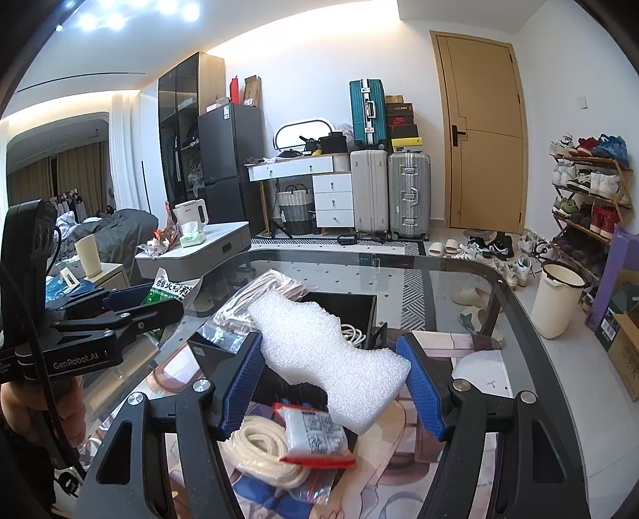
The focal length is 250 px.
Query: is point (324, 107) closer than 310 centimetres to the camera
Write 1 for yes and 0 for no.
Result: 1
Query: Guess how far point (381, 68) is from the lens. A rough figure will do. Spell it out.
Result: one hundred seventy-two centimetres
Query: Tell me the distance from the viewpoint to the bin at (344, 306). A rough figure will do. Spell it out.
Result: twenty-eight centimetres
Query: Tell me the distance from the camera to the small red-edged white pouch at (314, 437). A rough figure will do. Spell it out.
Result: sixteen centimetres
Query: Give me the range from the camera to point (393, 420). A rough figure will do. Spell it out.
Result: twenty centimetres
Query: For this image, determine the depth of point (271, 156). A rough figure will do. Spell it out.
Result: two hundred forty-one centimetres
